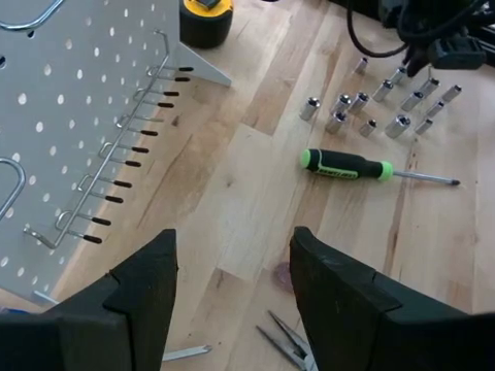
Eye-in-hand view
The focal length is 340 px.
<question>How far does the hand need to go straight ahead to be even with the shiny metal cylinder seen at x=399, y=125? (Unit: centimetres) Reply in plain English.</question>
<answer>Counting only the direction the gripper points, the shiny metal cylinder seen at x=399, y=125 is ahead of the jaw tips by 33.4 cm.</answer>
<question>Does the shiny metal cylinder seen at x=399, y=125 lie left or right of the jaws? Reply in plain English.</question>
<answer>Compared with the jaws, the shiny metal cylinder seen at x=399, y=125 is off to the right.</answer>
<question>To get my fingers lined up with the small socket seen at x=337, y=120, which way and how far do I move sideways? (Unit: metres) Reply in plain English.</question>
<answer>Measured sideways from the fingers, the position of the small socket seen at x=337, y=120 is 0.163 m right.</answer>
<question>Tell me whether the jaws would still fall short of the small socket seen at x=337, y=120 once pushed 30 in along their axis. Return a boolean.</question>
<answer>False</answer>
